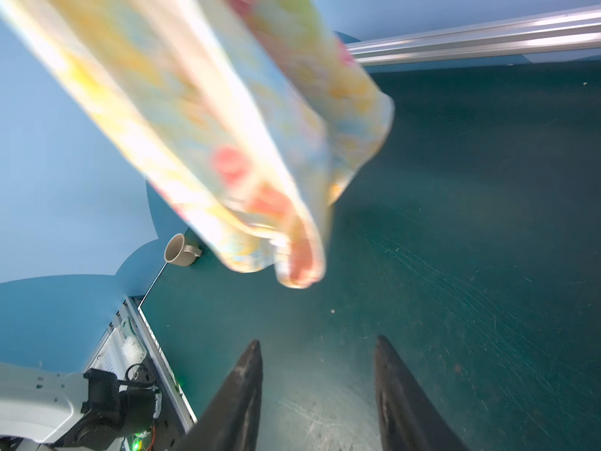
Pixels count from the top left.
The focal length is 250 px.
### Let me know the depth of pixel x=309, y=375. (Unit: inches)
About 14.7 inches

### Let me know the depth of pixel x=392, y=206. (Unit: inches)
About 15.8 inches

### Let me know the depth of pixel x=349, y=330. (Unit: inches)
About 14.4 inches

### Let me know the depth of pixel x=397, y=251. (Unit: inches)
About 14.5 inches

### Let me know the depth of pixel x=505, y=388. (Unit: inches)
About 10.1 inches

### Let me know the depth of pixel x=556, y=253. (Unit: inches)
About 10.7 inches

